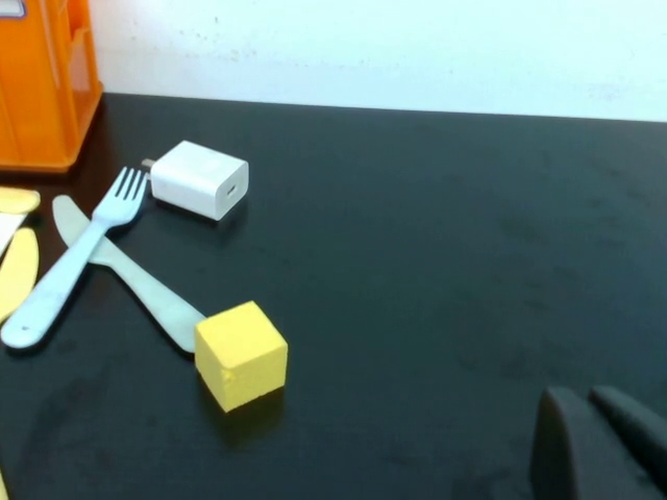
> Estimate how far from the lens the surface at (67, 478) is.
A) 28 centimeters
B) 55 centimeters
A
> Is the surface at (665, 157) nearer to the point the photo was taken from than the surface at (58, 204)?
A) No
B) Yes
A
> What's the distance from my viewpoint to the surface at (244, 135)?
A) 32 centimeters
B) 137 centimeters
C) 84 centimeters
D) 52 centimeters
D
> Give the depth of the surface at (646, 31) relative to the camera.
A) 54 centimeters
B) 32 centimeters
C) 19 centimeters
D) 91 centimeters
A
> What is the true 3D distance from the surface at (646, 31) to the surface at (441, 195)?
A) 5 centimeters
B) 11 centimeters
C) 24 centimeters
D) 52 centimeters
C
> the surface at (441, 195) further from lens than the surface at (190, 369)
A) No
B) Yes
B
